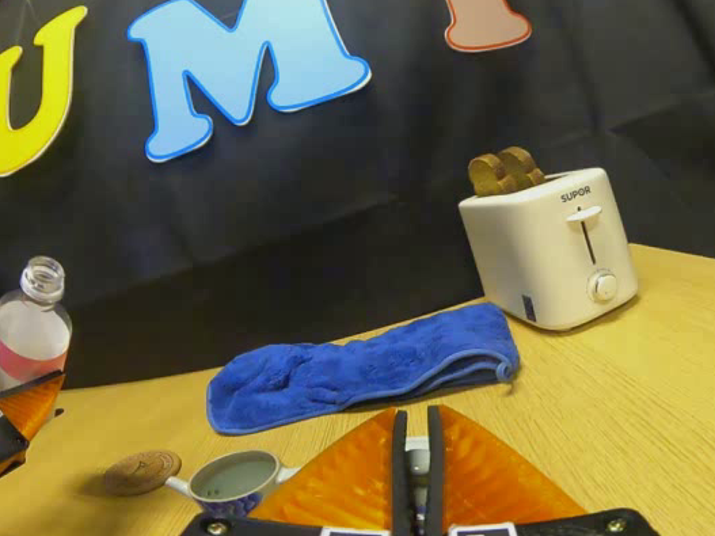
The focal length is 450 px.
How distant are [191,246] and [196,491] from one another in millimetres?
505

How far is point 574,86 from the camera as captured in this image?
24.00 inches

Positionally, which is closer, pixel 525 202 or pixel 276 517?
pixel 276 517

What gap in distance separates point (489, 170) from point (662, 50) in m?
0.417

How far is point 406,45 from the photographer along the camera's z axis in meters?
0.594

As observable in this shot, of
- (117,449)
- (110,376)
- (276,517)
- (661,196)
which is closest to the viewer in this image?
(276,517)

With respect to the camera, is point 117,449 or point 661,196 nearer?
point 117,449

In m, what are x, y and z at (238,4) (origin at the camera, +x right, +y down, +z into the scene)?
(-0.223, -0.496, 0.597)

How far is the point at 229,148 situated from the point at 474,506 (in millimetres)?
634

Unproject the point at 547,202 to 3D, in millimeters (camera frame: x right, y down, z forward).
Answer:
(174, -66, 368)

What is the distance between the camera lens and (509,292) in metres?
0.466

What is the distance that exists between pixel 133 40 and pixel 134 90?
0.394 feet

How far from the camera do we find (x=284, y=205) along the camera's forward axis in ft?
2.058

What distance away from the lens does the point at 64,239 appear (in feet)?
2.053

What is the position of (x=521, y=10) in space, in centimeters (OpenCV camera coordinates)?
(27.6, -50.8, 59.4)

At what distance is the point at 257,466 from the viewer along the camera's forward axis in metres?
0.217

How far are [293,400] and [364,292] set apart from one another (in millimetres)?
261

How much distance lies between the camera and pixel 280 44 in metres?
0.594

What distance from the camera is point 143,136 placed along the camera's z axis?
24.36 inches

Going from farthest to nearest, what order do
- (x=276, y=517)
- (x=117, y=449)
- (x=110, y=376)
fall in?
1. (x=110, y=376)
2. (x=117, y=449)
3. (x=276, y=517)

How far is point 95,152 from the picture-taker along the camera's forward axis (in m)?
0.619

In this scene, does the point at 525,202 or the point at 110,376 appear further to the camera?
the point at 110,376

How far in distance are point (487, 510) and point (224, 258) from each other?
61.0 centimetres
